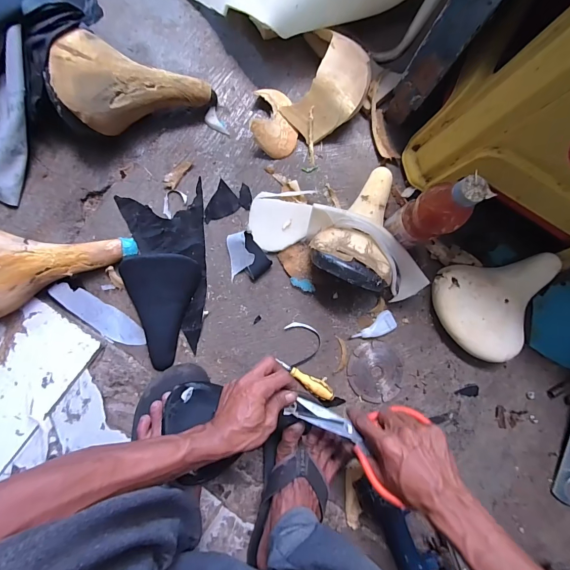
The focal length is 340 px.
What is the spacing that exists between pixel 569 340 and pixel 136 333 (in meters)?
0.76

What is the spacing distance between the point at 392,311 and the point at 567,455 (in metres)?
0.39

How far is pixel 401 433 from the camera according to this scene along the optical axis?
43.3 centimetres

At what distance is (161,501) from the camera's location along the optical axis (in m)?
0.36

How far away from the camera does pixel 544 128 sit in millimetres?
394

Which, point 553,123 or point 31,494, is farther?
point 553,123

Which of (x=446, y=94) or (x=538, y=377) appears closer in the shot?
(x=446, y=94)

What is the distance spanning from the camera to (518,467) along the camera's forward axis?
60.4 centimetres

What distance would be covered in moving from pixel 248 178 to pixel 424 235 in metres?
0.31

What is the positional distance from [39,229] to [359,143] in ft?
1.88

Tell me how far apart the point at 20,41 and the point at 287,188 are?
0.44 metres

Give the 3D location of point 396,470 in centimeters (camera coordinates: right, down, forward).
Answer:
(13.3, 21.9, 41.8)

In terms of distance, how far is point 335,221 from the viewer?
0.53 metres

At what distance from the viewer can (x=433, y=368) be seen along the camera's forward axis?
60.1 cm

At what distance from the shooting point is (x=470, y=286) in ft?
1.84

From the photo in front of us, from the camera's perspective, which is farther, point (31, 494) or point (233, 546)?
point (233, 546)

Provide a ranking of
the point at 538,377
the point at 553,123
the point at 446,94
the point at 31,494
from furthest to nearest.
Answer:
the point at 538,377 → the point at 446,94 → the point at 553,123 → the point at 31,494

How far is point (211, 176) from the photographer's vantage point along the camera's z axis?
1.920 ft

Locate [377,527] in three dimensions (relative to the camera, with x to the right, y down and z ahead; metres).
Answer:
(0.154, 0.398, 0.585)

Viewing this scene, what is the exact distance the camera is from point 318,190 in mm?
599

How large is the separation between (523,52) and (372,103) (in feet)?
0.81

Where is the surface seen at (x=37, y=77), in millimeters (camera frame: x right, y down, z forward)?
(-366, -310, 490)

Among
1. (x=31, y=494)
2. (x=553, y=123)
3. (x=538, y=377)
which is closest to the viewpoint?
(x=31, y=494)
